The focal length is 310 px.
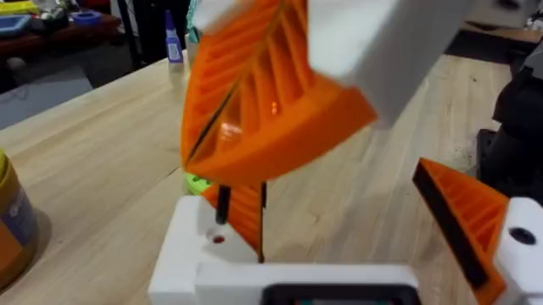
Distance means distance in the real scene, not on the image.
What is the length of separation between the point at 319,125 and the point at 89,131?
1.724 ft

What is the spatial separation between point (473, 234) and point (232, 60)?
109 millimetres

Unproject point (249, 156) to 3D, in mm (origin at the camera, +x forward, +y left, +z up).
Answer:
(105, 7, 0)

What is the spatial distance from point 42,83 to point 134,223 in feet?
4.603

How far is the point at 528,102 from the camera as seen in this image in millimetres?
335

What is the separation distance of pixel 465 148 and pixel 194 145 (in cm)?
51.7

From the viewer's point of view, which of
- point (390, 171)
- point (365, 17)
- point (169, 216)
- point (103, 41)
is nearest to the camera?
point (365, 17)

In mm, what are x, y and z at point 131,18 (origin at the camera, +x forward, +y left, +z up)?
(2601, 1155, 1160)

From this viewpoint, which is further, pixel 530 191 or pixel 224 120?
pixel 530 191

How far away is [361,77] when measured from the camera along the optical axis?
84 mm

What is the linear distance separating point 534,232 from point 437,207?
3.0 centimetres

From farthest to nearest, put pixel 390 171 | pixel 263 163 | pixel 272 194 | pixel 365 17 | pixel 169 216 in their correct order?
pixel 390 171, pixel 272 194, pixel 169 216, pixel 263 163, pixel 365 17

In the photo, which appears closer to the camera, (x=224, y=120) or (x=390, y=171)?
(x=224, y=120)

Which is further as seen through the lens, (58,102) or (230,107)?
(58,102)

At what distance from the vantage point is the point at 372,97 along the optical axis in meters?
0.092

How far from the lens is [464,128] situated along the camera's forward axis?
0.556 m

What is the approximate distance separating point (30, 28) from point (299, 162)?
1.558 metres

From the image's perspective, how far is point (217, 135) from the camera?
0.390ft

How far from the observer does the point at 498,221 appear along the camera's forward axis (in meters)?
0.096

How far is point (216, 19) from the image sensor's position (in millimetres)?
136

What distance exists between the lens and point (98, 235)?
349mm

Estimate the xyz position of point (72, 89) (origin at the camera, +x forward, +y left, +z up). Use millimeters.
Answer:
(1370, 872, 295)

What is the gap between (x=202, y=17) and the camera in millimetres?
145
